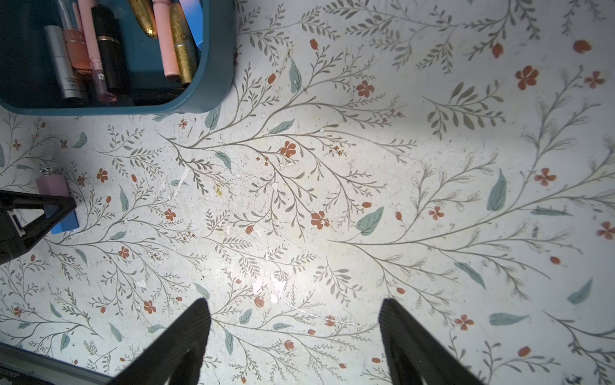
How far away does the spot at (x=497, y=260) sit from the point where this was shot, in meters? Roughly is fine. approximately 0.20m
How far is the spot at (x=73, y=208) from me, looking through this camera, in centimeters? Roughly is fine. approximately 28cm
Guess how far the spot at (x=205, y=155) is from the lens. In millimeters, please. approximately 243mm
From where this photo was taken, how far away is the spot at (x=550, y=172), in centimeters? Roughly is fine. approximately 18cm
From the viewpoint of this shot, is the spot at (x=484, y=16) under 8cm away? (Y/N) N
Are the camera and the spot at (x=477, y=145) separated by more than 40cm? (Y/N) N
